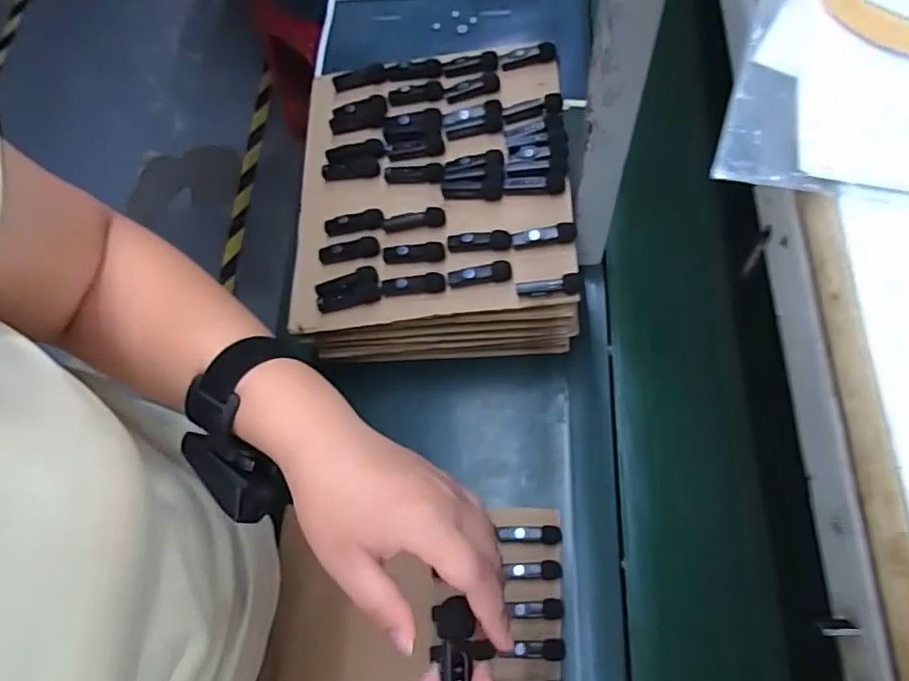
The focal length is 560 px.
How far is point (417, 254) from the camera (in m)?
0.572
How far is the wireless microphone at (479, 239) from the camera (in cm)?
57.4
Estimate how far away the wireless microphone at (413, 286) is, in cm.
56.4
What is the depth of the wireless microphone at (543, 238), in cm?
56.4
